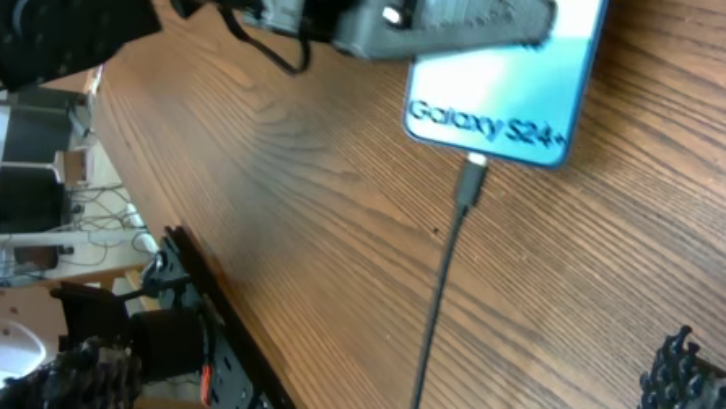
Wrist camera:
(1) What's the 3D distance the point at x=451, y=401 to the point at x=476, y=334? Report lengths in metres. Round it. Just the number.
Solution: 0.05
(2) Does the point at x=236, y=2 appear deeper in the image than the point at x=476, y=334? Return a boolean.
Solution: False
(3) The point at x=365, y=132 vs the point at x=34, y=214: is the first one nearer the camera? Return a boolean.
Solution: True
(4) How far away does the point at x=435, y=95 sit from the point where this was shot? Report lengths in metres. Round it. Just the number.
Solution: 0.23
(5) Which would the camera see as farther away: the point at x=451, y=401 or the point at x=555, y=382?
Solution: point at x=451, y=401
